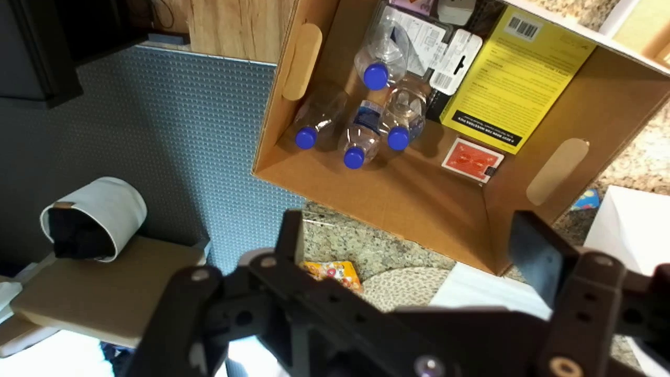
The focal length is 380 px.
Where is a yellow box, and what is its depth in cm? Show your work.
Position in the image: (517, 79)
Endpoints: (476, 57), (552, 105)
Size in pixels = √((552 − 476)² + (105 − 57)²) = 90 px
Real size ≈ 14.2 cm
Depth = focal length × real size ÷ size in pixels = 380 × 14.2 ÷ 90 = 60.0 cm
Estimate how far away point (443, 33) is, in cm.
59.4
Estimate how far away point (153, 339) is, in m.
0.084
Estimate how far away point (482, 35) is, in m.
0.599
